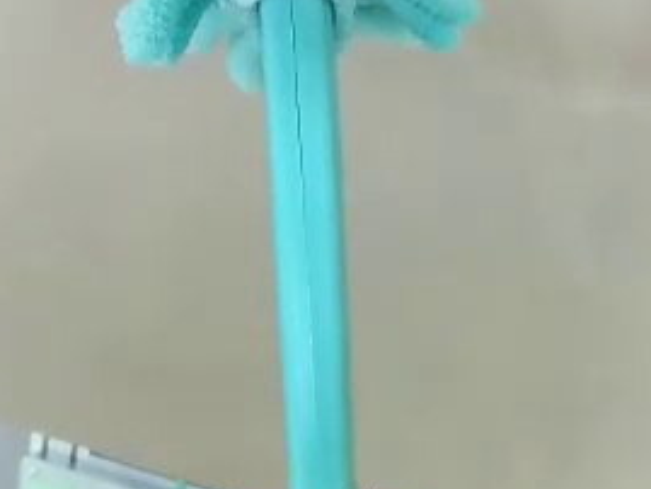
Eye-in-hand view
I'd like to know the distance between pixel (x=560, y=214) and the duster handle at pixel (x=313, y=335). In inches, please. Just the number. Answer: 17
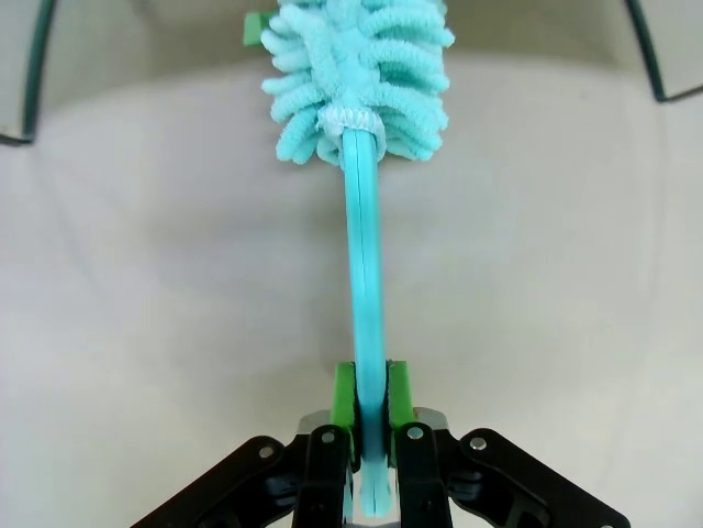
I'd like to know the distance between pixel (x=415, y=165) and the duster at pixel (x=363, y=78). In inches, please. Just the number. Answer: 3
